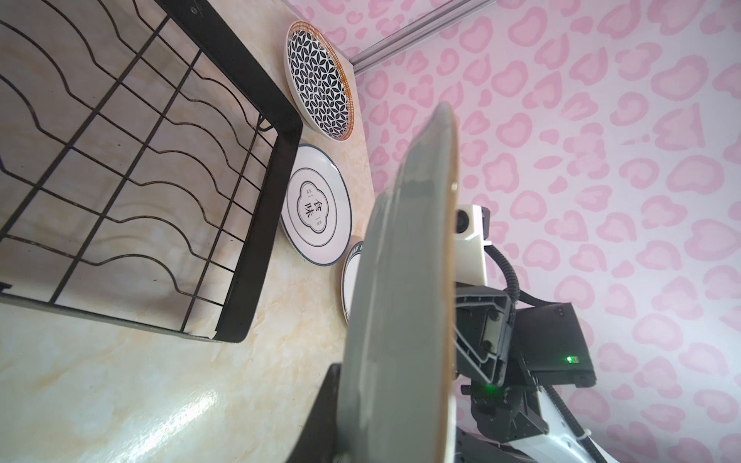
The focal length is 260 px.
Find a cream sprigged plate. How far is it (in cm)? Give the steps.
Pixel: (317, 211)
Opposite edges: (307, 259), (331, 160)
Size in the image = √((331 - 307)² + (259 - 160)²) = 102 px
Real size ≈ 19.0 cm
Depth = focal length × real size / size in the image = 260 × 19.0 / 102 = 48.4 cm
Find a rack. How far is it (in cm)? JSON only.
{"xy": [150, 127], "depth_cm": 25.0}
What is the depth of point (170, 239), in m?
0.26
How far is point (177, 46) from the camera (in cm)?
28.5
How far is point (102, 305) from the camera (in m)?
0.21
